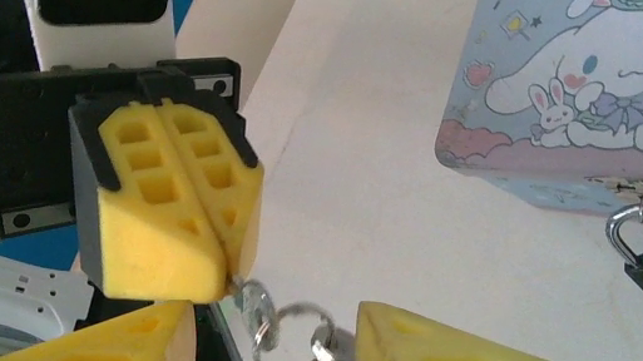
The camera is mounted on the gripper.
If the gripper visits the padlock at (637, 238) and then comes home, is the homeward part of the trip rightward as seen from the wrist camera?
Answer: No.
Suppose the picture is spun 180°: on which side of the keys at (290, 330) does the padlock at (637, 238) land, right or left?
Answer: Left.
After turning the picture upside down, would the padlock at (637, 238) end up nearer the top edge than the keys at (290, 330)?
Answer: No.
